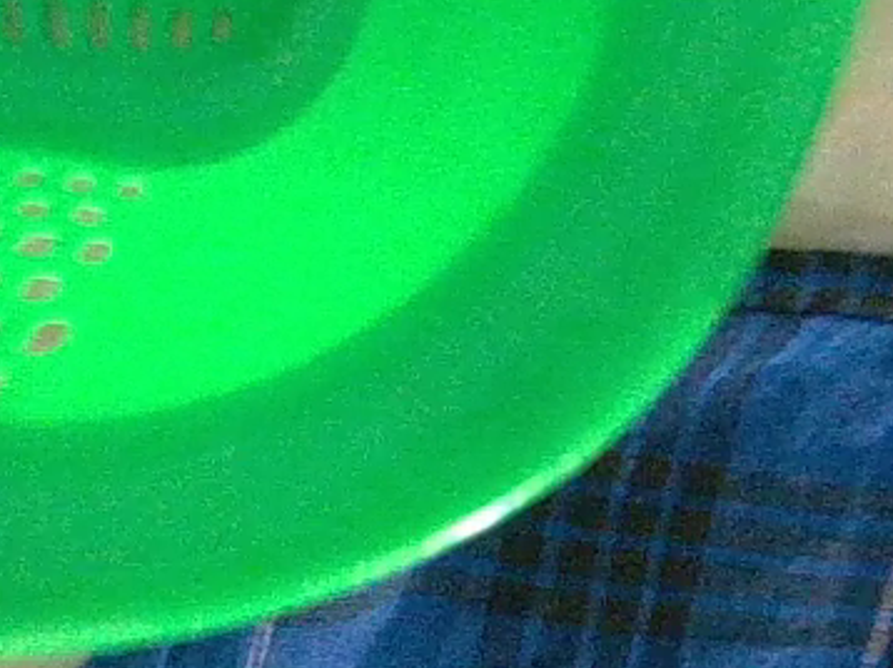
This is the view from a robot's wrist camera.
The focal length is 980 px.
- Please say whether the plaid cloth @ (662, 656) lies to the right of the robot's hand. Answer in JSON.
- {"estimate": true}
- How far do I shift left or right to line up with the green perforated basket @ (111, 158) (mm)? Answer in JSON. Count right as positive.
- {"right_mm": -51}
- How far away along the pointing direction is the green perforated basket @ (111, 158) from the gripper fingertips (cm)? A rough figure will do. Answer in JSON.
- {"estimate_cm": 8}
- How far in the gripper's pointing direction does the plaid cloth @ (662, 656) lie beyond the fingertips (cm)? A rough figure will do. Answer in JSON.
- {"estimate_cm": 6}
